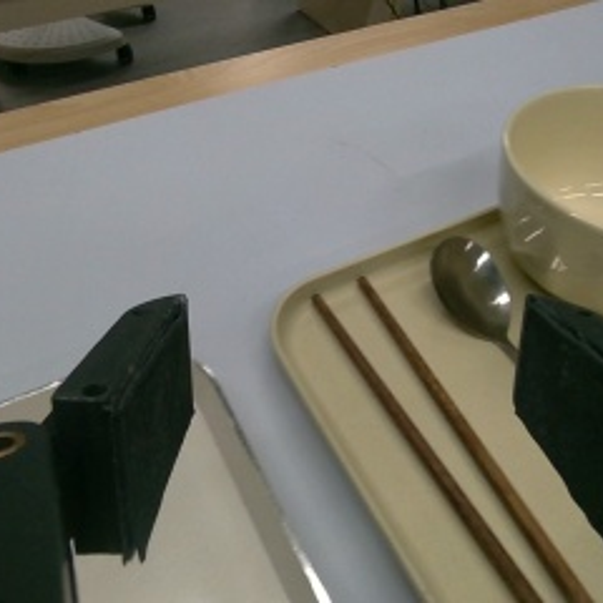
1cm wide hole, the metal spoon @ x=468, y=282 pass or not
nope
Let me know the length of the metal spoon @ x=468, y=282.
5.4cm
